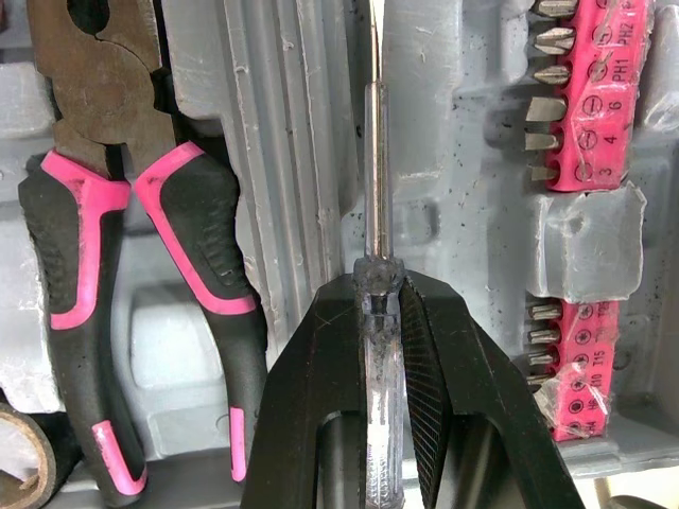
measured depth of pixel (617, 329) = 11.8 cm
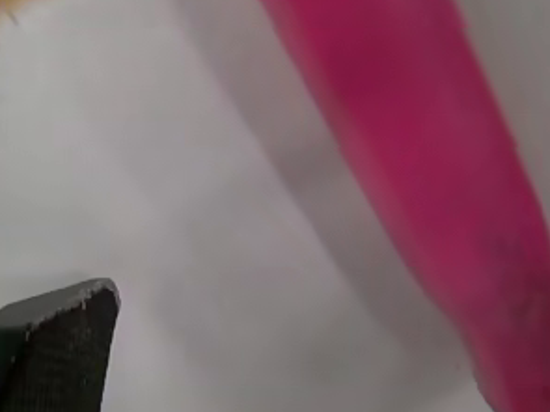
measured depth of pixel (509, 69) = 10.3 cm
